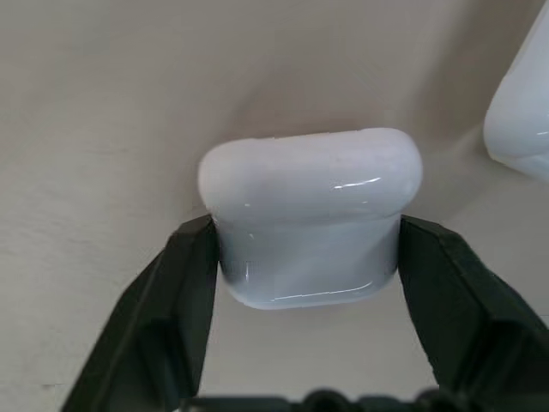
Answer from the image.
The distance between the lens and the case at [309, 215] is 7.9 centimetres.
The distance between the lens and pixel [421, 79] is 8.1 centimetres.
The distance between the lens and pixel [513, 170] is 9.0 centimetres.
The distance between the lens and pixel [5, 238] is 9.3 centimetres.
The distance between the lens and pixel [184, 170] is 8.3 centimetres.
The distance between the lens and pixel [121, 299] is 6.8 centimetres.
